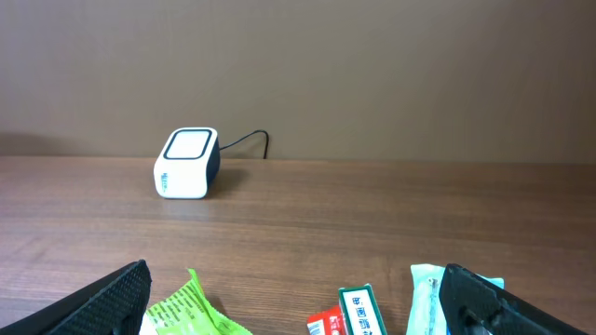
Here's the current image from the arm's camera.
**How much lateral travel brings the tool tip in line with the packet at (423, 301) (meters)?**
right by 0.119 meters

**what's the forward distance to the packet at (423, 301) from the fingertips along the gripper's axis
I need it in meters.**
roughly 0.133 meters

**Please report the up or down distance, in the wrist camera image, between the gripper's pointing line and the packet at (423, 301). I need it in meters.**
down by 0.161 meters

